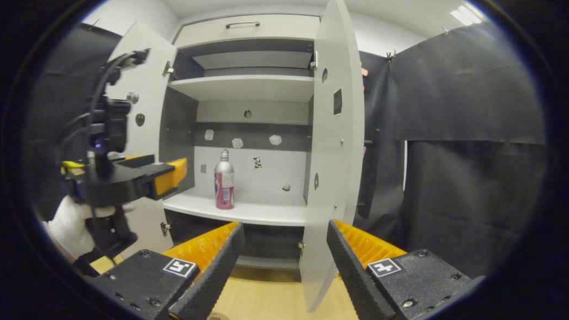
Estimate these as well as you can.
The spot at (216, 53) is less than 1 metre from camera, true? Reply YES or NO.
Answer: YES
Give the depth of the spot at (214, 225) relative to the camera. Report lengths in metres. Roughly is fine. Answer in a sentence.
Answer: In this image, the depth of the spot at (214, 225) is roughly 0.70 metres.
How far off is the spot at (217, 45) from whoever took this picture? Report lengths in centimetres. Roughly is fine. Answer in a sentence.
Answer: From the lens, the spot at (217, 45) is about 42 centimetres away.
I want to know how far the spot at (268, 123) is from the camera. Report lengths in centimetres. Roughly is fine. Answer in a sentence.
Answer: The spot at (268, 123) sits 69 centimetres from the camera.
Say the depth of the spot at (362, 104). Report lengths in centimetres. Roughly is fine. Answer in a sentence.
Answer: The estimated depth of the spot at (362, 104) from the camera is 18 centimetres.
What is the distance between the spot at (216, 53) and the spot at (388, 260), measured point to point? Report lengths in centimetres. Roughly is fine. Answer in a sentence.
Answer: As the crow flies, the spot at (216, 53) to the spot at (388, 260) is 71 centimetres.
